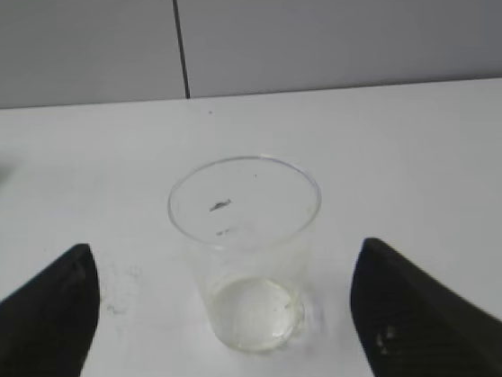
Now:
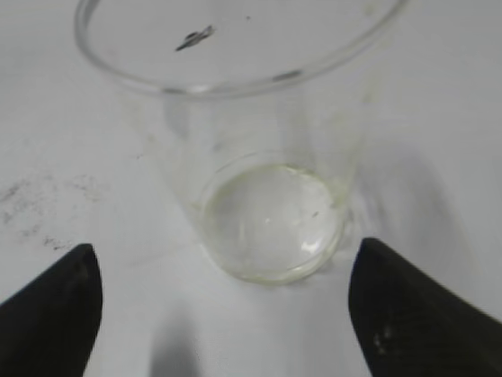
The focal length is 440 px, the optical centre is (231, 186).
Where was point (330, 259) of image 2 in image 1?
[286, 342]
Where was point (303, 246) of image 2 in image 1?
[271, 331]
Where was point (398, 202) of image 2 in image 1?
[333, 311]
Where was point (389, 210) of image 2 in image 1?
[327, 315]
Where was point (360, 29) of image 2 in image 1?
[328, 191]
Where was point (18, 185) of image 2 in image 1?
hidden
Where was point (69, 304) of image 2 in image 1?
on the gripper
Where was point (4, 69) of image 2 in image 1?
[85, 184]
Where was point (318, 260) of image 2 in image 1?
[279, 341]
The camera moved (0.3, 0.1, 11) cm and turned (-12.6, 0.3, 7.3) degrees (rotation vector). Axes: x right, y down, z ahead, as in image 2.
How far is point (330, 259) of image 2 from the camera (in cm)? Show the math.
Match in image 1: (286, 342)
Lens distortion: small
Corrected for the turn = (286, 342) rotated by (12.6, -0.3, -7.3) degrees = (293, 232)
Parallax in x = 293 − 330 = -37 px
Pixels from centre = 293 − 231 = 62 px
Depth = (focal length × move right − pixels from centre × move ahead) / parallax = (440 × 0.3 − 62 × 11) / (-37) = (132 − 682) / (-37) = -550 / (-37) = 14.9 cm
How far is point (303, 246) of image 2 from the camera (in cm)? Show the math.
Match in image 1: (271, 331)
Lens distortion: small
Corrected for the turn = (271, 331) rotated by (12.6, -0.3, -7.3) degrees = (278, 224)
Parallax in x = 278 − 303 = -25 px
Pixels from centre = 278 − 231 = 47 px
Depth = (focal length × move right − pixels from centre × move ahead) / parallax = (440 × 0.3 − 47 × 11) / (-25) = (132 − 517) / (-25) = -385 / (-25) = 15.4 cm
